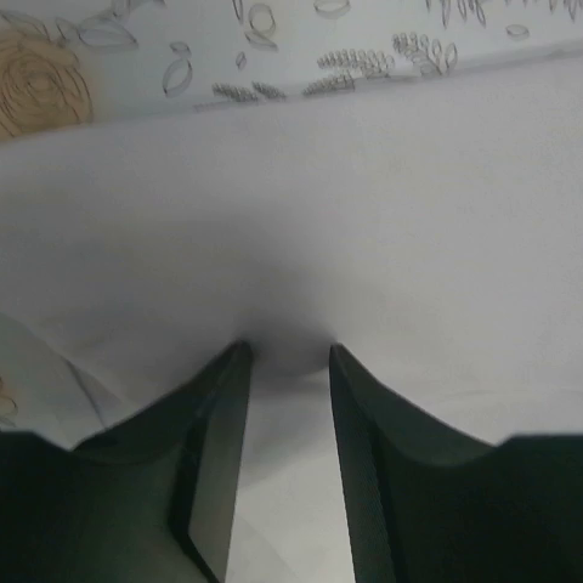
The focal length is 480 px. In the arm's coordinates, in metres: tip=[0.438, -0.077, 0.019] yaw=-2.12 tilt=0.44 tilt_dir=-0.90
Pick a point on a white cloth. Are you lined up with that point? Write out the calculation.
White cloth: pixel (477, 230)
Where the gripper would land: (283, 347)
Offset right in the picture ≈ 0.059 m
Offset up in the picture ≈ 0.037 m
Picture right, in the arm's axes = (cos(yaw), sin(yaw)) = (cos(-2.12), sin(-2.12)) = (-0.522, -0.853)
Picture up, in the arm's axes = (-sin(yaw), cos(yaw)) = (0.853, -0.522)
Move = offset right × picture right + offset up × picture up = 0.059 × (-0.522, -0.853) + 0.037 × (0.853, -0.522) = (0.001, -0.070) m
Target = tip + move = (0.438, -0.077) + (0.001, -0.070) = (0.439, -0.147) m
Length of the move = √(0.001² + (-0.070)²) = 0.070 m
Lined up (within 0.02 m)? 0.070 ≥ 0.02, so no
